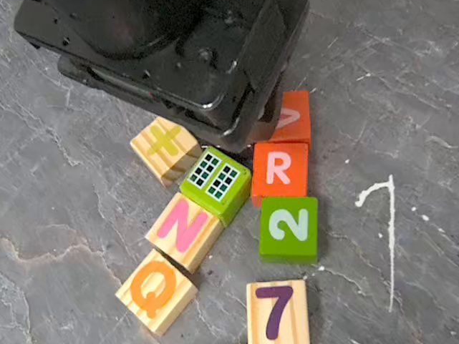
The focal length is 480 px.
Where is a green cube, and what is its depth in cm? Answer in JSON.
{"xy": [286, 213], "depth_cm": 24.7}
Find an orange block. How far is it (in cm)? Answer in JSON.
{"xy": [282, 159], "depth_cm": 25.8}
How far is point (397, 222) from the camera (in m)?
0.254
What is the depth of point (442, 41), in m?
0.287
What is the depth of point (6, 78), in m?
0.324
